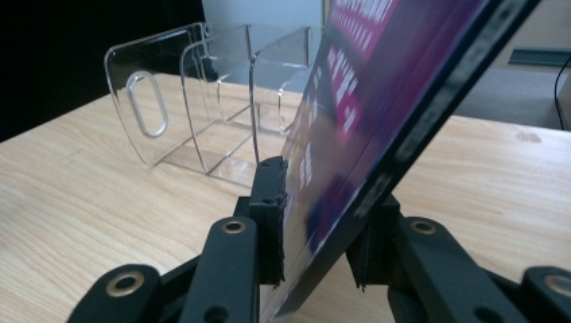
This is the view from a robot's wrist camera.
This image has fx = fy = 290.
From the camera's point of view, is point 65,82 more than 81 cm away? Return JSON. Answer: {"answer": true}
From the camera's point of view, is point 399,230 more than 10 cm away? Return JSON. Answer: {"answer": false}
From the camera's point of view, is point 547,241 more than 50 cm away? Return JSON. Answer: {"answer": false}
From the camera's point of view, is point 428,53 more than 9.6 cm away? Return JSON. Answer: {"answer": false}
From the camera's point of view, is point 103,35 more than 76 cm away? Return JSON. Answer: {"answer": true}
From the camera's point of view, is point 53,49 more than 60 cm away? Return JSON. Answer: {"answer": true}
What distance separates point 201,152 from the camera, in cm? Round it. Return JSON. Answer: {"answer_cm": 39}
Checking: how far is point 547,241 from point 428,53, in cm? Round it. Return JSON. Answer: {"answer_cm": 29}
